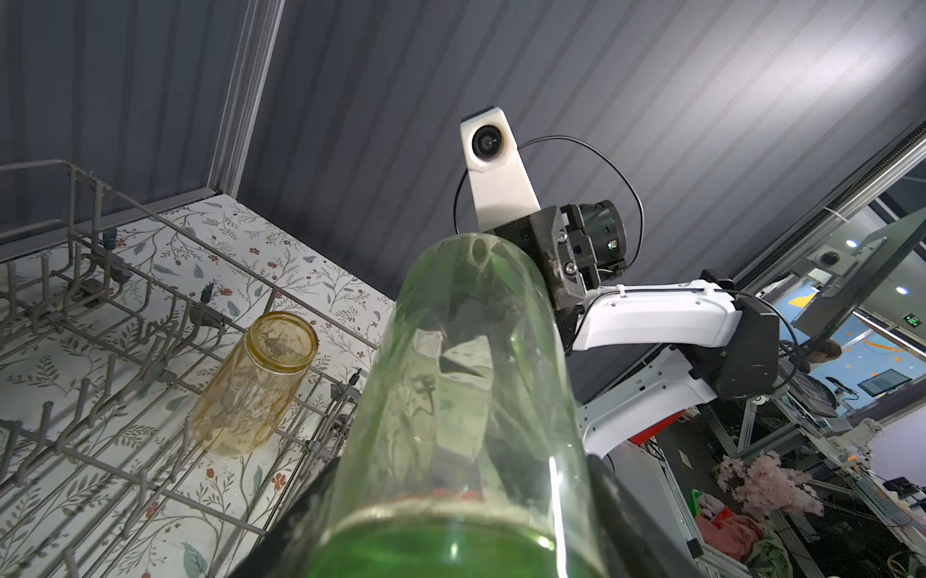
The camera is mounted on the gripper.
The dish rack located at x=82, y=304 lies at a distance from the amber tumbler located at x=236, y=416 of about 220 mm.
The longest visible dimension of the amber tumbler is 152 mm.
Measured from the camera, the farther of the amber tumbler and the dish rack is the dish rack.
